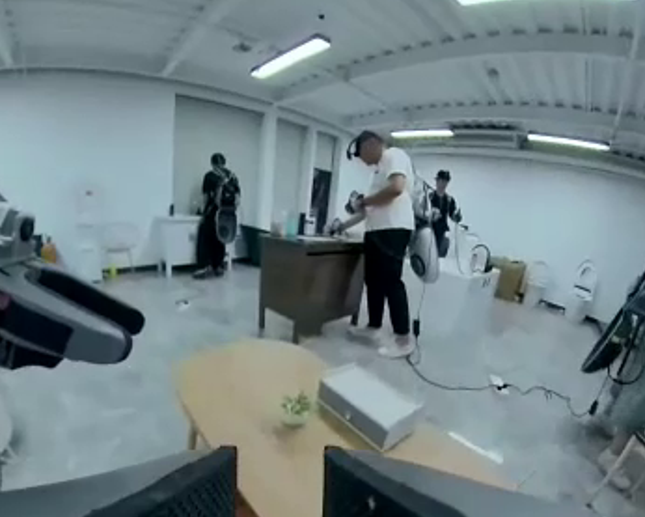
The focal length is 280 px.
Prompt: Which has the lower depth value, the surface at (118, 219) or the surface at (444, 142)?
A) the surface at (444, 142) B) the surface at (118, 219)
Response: B

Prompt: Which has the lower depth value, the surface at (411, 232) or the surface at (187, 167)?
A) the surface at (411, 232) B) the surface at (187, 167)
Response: A

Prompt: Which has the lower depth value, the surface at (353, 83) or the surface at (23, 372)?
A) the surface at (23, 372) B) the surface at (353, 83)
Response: A

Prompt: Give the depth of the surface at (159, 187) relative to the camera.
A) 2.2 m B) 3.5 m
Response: B

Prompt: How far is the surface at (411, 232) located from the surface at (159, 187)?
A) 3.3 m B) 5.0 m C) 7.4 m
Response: A

